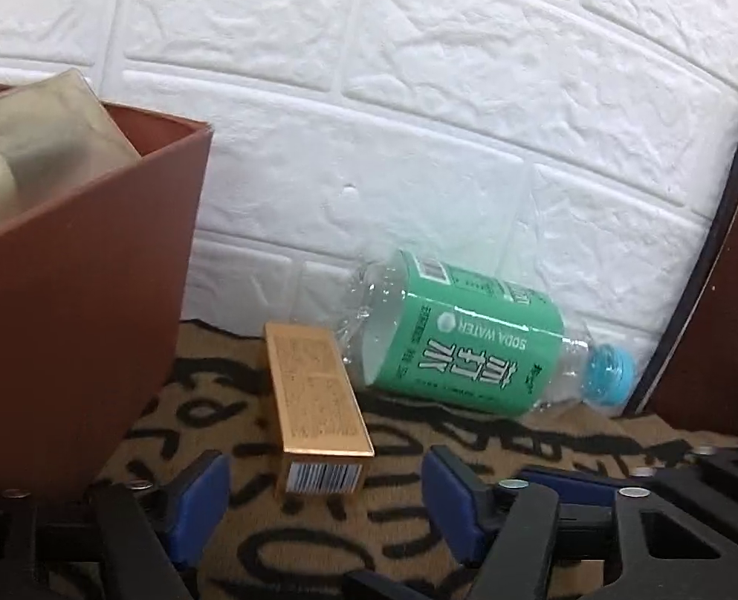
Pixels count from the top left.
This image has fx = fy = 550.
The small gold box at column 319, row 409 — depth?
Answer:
About 18.8 cm.
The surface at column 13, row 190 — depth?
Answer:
About 9.8 cm.
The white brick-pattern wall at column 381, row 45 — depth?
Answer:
About 22.0 cm.
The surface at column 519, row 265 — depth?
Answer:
About 27.0 cm.
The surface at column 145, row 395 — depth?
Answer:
About 18.9 cm.
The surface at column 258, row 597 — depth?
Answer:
About 13.7 cm.
